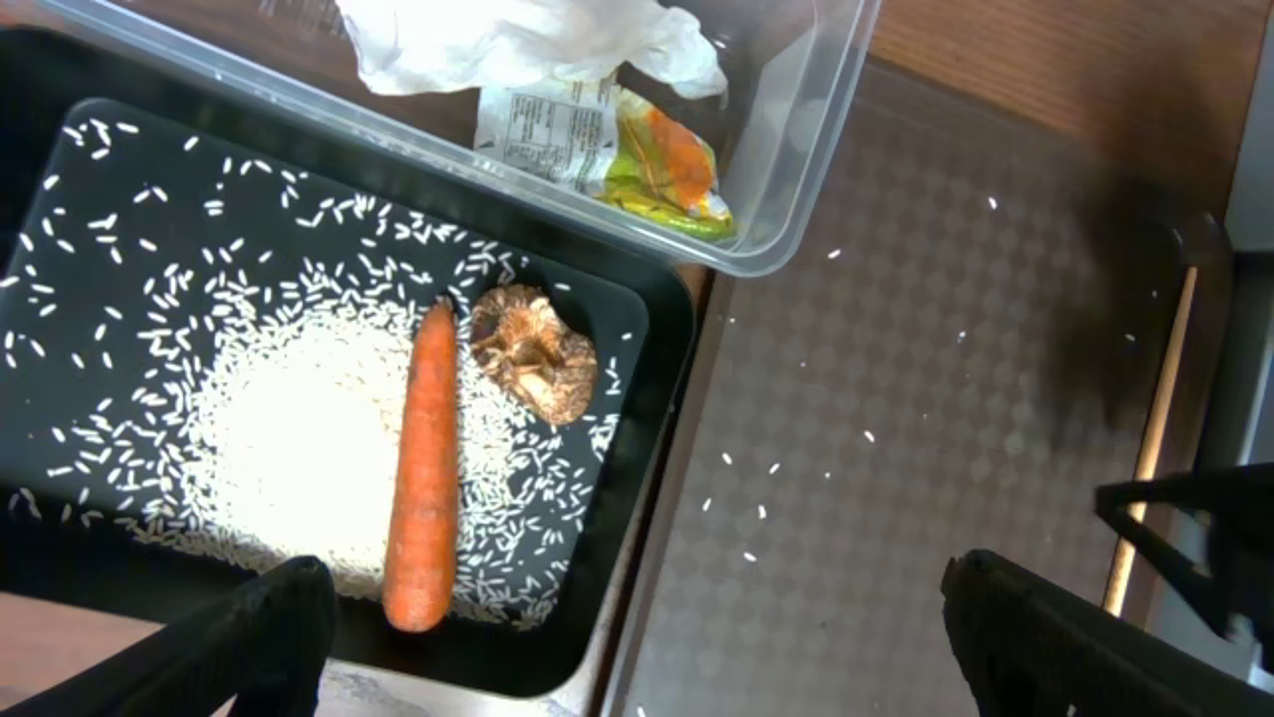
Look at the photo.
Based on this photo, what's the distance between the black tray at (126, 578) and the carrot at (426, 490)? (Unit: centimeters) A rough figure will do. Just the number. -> 12
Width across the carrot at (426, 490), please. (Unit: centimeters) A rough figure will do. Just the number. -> 2
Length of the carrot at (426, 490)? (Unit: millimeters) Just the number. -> 131
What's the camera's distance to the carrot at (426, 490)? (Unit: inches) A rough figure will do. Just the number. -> 10
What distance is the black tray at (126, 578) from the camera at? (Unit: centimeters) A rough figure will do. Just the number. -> 25
